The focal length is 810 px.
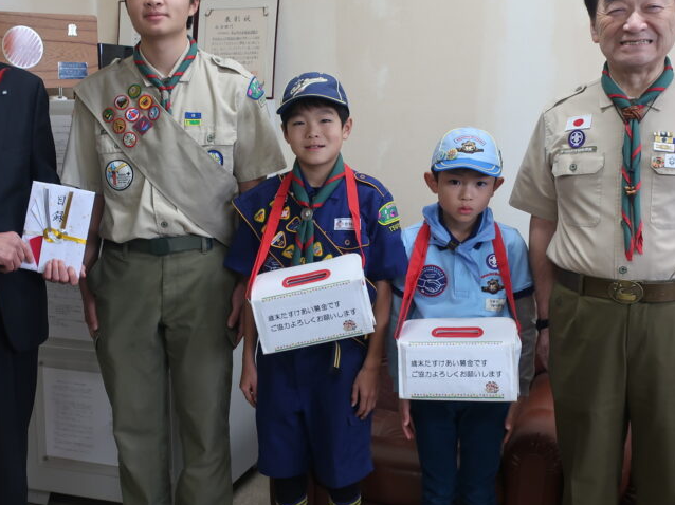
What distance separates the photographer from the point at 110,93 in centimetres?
207

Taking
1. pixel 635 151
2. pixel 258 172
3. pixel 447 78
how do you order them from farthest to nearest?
pixel 447 78 > pixel 258 172 > pixel 635 151

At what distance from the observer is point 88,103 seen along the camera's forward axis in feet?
6.82

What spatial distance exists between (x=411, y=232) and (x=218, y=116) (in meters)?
0.57

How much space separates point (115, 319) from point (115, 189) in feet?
1.12

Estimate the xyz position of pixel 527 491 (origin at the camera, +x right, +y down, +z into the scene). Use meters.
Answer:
(0.50, 0.63, 2.17)

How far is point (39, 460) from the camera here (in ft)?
8.89

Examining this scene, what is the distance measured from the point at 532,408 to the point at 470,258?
0.62 meters

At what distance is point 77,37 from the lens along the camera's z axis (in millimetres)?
2599

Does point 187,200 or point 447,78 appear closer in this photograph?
point 187,200

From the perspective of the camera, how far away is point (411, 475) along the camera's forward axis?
225cm

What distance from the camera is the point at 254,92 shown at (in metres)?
2.11

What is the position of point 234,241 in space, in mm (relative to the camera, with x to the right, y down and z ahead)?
(-266, -29, 2064)

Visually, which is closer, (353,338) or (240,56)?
(353,338)

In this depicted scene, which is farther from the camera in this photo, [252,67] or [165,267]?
[252,67]

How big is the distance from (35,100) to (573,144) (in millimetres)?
1310

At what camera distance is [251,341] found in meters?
2.08

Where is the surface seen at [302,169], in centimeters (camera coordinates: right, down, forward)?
(-9, -20, 199)

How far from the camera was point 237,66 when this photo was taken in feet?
7.00

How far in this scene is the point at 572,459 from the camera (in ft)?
6.39

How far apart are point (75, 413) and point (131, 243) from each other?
2.81 feet

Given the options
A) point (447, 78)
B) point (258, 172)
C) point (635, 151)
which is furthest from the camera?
point (447, 78)

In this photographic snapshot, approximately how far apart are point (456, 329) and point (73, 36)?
1599mm
